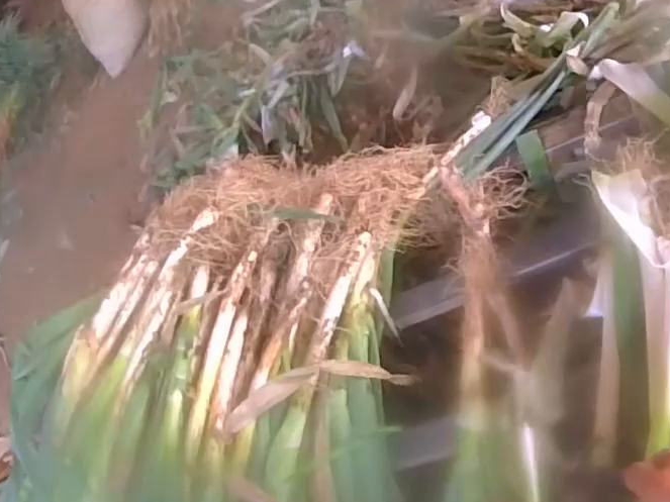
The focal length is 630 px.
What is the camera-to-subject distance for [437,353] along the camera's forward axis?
3.273 ft

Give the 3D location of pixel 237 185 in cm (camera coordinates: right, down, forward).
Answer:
(-11.9, -7.4, 73.3)

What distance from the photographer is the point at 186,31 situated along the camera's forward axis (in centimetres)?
225.5

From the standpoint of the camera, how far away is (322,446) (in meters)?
0.646

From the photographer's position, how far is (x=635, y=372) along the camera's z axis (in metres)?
0.506

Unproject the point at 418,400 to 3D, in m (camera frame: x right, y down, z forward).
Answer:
(0.135, 0.255, 1.048)

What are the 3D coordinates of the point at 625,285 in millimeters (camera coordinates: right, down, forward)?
(273, 34, 545)

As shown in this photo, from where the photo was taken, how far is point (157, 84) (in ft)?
6.808

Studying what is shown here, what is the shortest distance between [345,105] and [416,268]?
0.513 m

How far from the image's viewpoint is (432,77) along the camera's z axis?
1.219 meters

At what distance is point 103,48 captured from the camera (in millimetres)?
2576

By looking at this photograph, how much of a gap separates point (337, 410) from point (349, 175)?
27.1 cm

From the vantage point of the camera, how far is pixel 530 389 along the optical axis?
1.903ft

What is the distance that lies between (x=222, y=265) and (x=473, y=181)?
1.050 feet

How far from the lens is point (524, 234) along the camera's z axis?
0.921 metres
